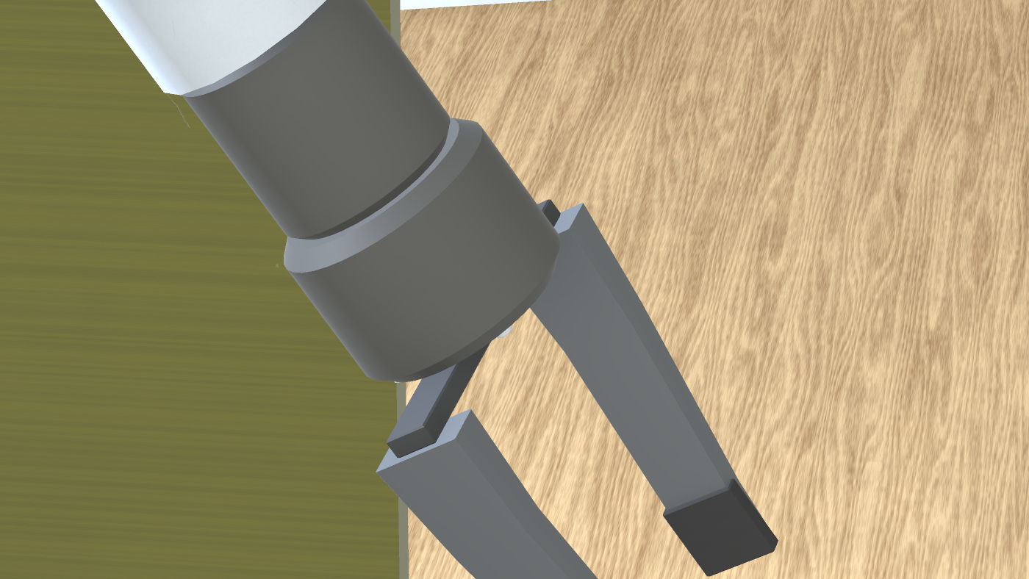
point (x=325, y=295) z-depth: 1.13 meters
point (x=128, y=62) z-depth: 1.50 meters
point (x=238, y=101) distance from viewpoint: 1.11 meters
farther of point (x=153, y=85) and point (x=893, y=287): Point (x=893, y=287)
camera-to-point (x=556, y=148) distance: 4.13 meters
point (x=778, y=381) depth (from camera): 3.61 meters
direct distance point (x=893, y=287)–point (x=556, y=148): 0.46 meters
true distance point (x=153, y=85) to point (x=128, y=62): 0.01 meters
